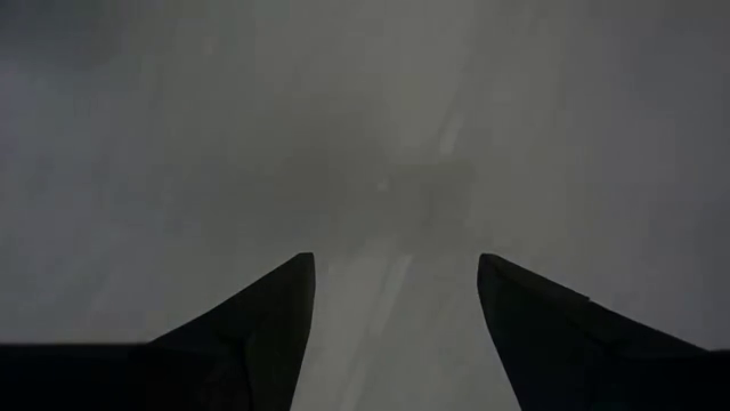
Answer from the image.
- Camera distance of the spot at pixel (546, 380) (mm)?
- 74 millimetres
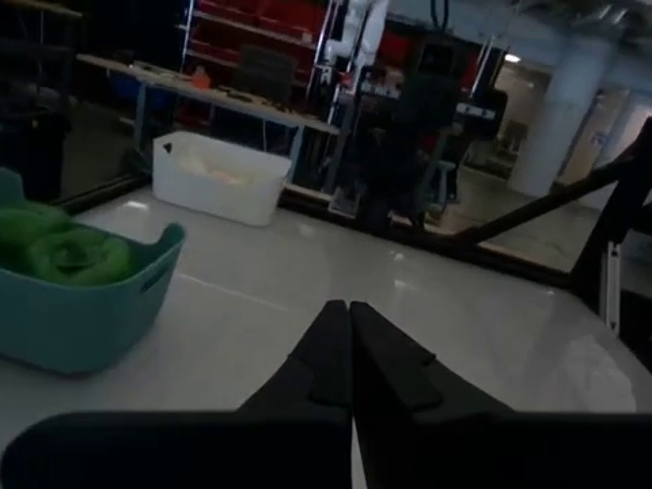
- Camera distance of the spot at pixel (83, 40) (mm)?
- 3520 millimetres
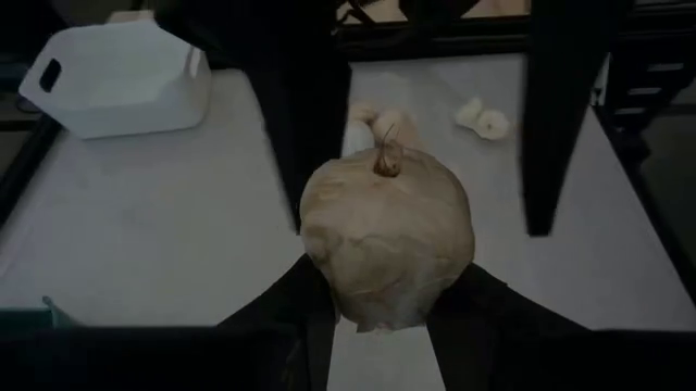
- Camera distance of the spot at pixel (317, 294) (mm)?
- 71 millimetres
